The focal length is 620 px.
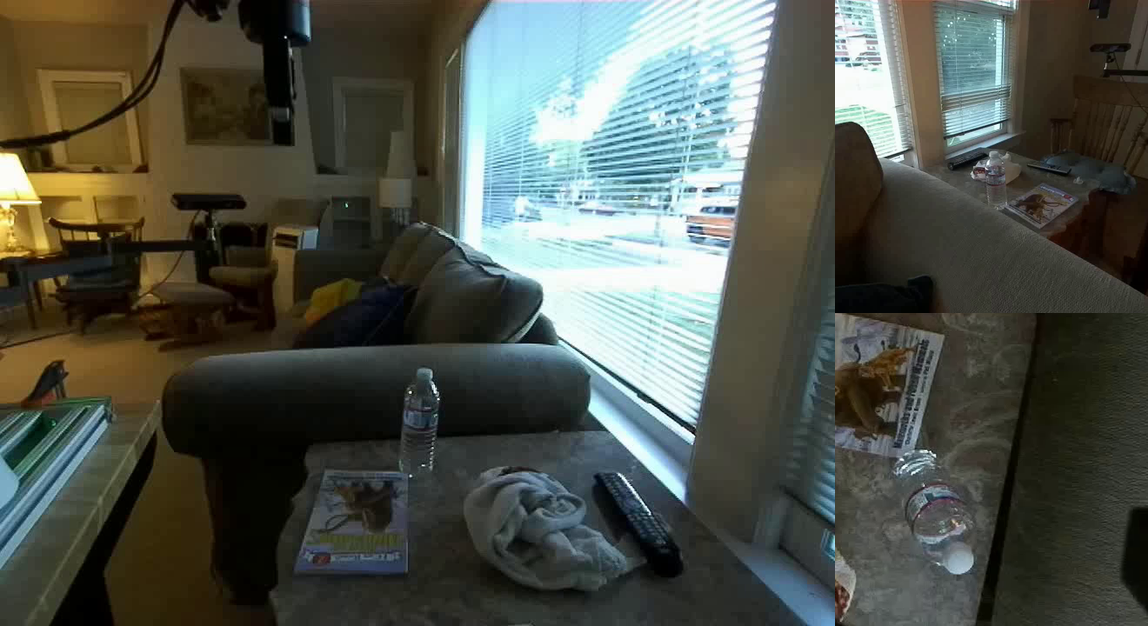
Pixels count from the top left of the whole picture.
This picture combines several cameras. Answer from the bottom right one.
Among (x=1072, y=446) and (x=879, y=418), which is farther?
(x=1072, y=446)

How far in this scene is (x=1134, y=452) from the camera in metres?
0.77

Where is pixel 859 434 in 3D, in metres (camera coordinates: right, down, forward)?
(-0.154, -0.041, 0.720)

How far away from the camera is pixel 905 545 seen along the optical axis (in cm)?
78.9

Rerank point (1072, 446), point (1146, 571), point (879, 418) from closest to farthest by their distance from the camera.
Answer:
point (1146, 571) < point (879, 418) < point (1072, 446)

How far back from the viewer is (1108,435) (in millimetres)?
766

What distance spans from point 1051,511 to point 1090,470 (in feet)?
0.25

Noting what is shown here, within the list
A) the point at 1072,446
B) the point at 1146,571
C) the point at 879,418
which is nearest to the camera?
the point at 1146,571

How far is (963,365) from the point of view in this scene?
2.499 ft

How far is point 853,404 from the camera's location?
0.71 m

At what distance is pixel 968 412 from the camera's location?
78.3cm

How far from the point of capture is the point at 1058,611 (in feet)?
2.79

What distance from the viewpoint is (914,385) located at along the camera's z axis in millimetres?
732

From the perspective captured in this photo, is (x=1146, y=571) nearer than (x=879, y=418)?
Yes

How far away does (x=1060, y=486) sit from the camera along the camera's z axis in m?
0.81

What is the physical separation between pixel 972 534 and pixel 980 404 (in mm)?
167

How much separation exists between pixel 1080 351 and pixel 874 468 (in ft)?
0.90

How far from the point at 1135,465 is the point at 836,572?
369mm

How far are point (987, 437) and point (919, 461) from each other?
9.8cm

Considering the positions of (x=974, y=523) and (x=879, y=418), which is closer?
(x=879, y=418)

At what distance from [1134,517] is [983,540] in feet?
2.22

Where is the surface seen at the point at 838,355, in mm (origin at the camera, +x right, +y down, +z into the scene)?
(-171, -130, 684)

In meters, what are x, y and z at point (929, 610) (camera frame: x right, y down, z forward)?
(-0.084, 0.188, 0.836)
